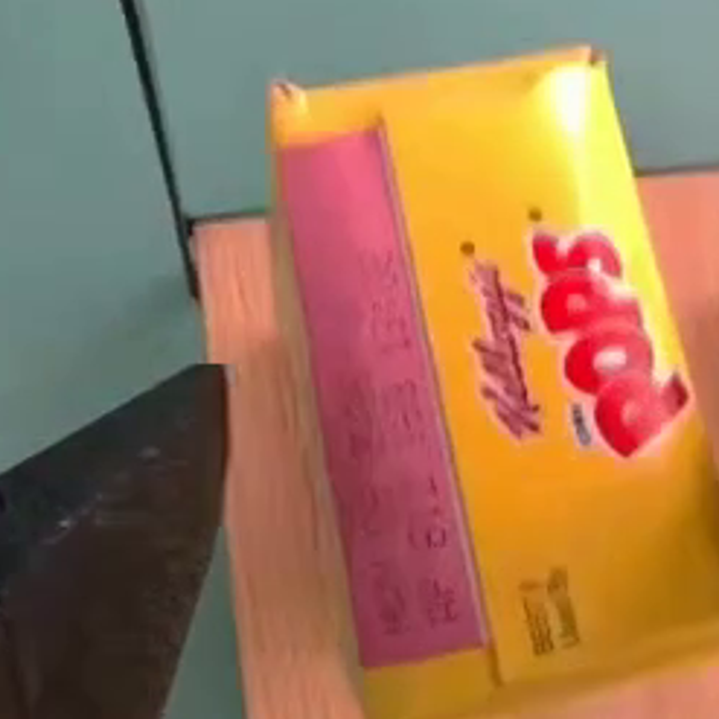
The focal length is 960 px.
| true width of the yellow cereal box @ (516, 458) (mm) | 41 |
| length estimate for the yellow cereal box @ (516, 458) (mm) | 65 |
| camera-to-yellow cereal box @ (516, 458) distance (mm) | 95 |
